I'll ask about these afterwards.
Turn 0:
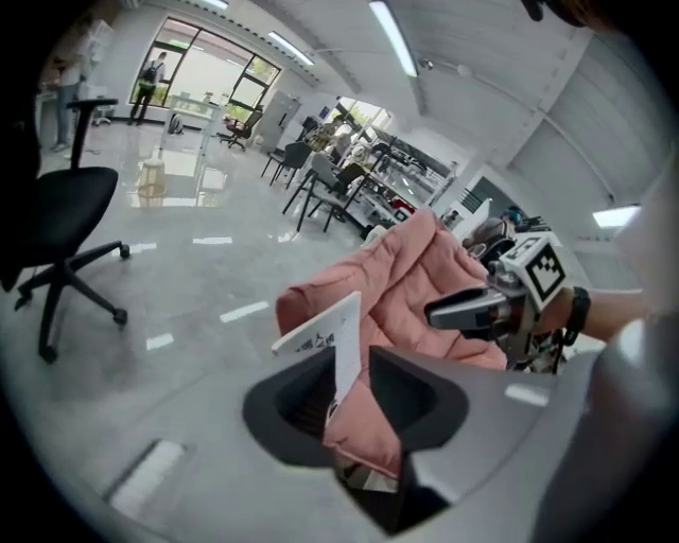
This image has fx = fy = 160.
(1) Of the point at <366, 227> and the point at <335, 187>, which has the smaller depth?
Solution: The point at <335, 187>.
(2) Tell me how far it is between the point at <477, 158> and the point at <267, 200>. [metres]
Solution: 3.48 metres.
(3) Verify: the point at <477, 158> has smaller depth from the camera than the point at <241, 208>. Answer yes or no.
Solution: No.
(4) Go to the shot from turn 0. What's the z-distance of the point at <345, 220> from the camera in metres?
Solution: 2.86 metres.
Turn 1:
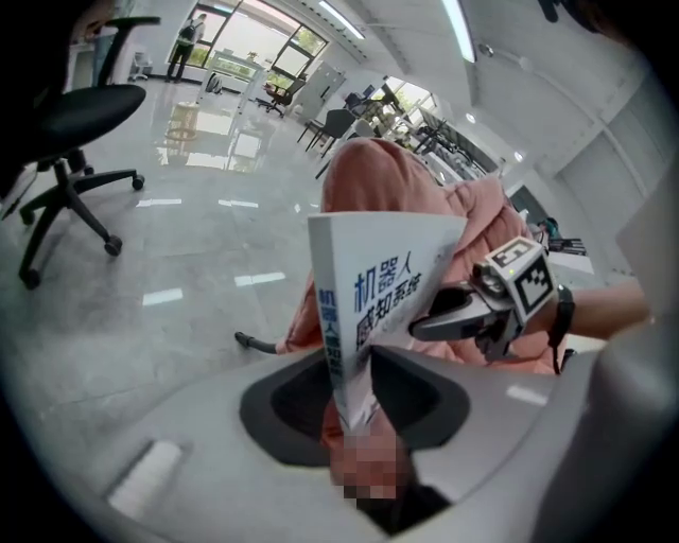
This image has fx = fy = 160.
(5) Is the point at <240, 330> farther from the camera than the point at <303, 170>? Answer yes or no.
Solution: No.
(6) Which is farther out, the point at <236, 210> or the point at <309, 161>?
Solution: The point at <309, 161>.
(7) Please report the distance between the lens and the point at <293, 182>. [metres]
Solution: 1.19 metres.
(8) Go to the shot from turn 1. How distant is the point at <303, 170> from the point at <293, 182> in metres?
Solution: 0.43 metres.
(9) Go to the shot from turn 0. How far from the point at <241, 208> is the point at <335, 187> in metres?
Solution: 1.09 metres.
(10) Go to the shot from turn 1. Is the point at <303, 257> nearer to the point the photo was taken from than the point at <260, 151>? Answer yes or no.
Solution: Yes.
